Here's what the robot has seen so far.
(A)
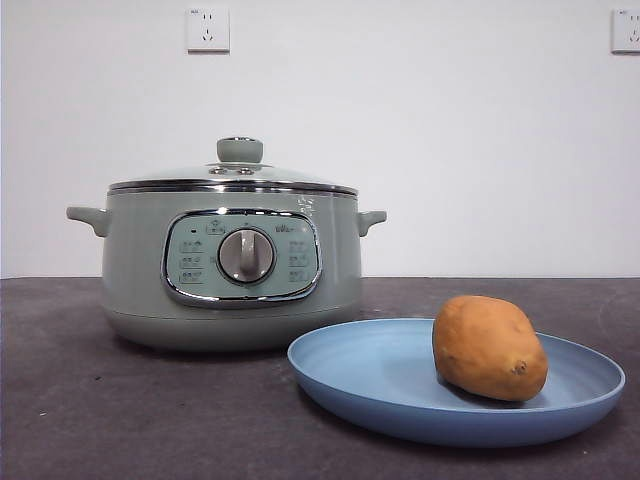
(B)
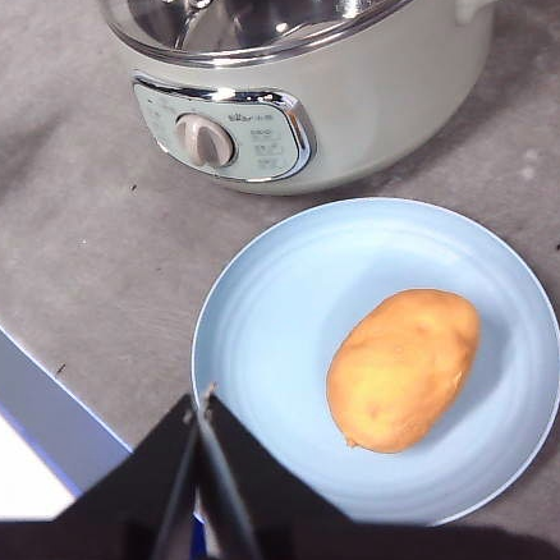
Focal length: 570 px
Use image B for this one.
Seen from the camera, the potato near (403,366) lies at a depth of 28 cm.
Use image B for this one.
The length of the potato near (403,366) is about 9 cm.
